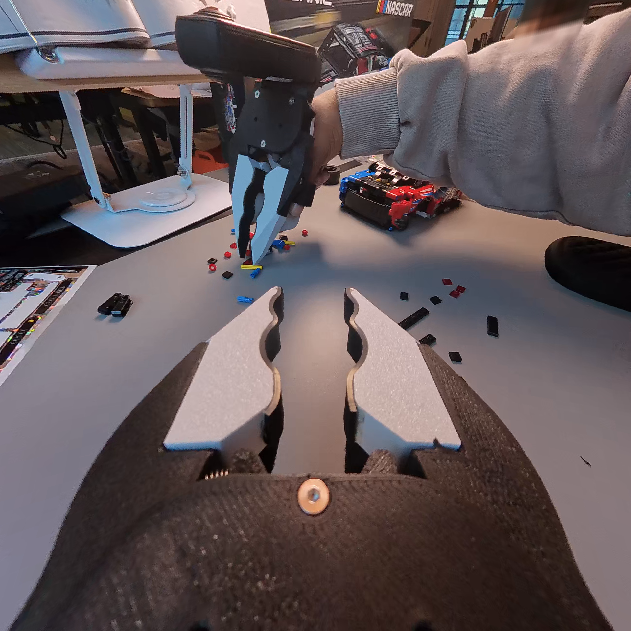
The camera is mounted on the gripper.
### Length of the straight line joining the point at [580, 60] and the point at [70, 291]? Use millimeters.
480 millimeters

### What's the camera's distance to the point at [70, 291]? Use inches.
10.1 inches

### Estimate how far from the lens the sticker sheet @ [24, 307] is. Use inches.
9.3 inches

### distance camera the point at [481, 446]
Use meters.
0.063 meters

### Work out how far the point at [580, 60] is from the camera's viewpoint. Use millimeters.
207 millimeters

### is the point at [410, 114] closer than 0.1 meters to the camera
no

